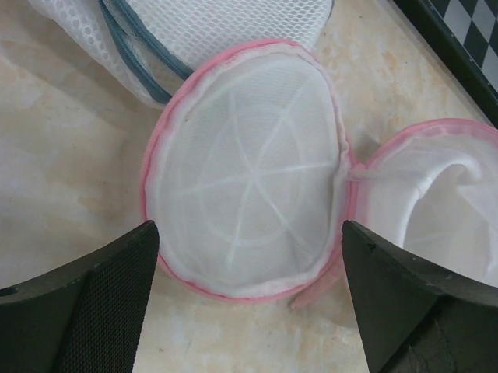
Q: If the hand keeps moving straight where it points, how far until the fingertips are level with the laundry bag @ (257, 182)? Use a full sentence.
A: The along-axis distance from the fingertips to the laundry bag @ (257, 182) works out to 6.6 centimetres.
